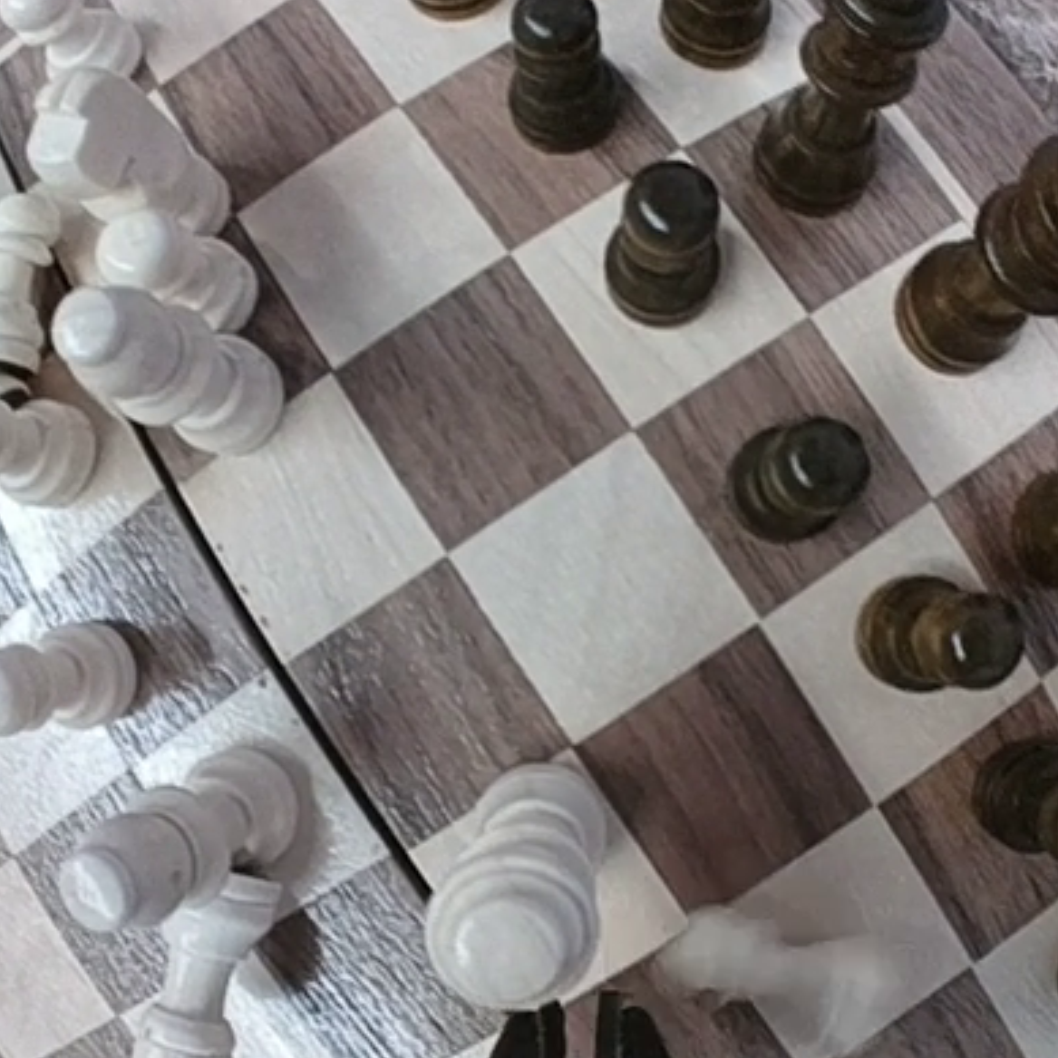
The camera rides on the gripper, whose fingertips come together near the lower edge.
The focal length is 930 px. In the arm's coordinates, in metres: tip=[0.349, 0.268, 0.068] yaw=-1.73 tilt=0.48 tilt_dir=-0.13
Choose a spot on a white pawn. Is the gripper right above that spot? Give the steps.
White pawn: at (512, 917)
Where the gripper would land: (584, 954)
Offset right in the picture: about -0.005 m
Offset up in the picture: about 0.023 m
Picture right, in the arm's axes = (cos(yaw), sin(yaw)) = (cos(-1.73), sin(-1.73)) = (-0.159, -0.987)
Picture up, in the arm's axes = (-sin(yaw), cos(yaw)) = (0.987, -0.159)
Move = offset right * picture right + offset up * picture up = -0.005 * (-0.159, -0.987) + 0.023 * (0.987, -0.159) = (0.023, 0.001) m
Target = tip + move = (0.349, 0.268) + (0.023, 0.001) = (0.372, 0.269) m
Length of the move = sqrt(0.023^2 + 0.001^2) = 0.023 m
Lined up (within 0.02 m)? 0.023 >= 0.02, so no
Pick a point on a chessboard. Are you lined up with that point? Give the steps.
Chessboard: at (482, 564)
Where the gripper would land: (584, 954)
Offset right in the picture: about -0.013 m
Offset up in the picture: about 0.055 m
Picture right, in the arm's axes = (cos(yaw), sin(yaw)) = (cos(-1.73), sin(-1.73)) = (-0.159, -0.987)
Picture up, in the arm's axes = (-sin(yaw), cos(yaw)) = (0.987, -0.159)
Move = offset right * picture right + offset up * picture up = -0.013 * (-0.159, -0.987) + 0.055 * (0.987, -0.159) = (0.056, 0.004) m
Target = tip + move = (0.349, 0.268) + (0.056, 0.004) = (0.405, 0.272) m
Length of the move = sqrt(0.056^2 + 0.004^2) = 0.056 m
Lined up (within 0.02 m)? 0.056 >= 0.02, so no
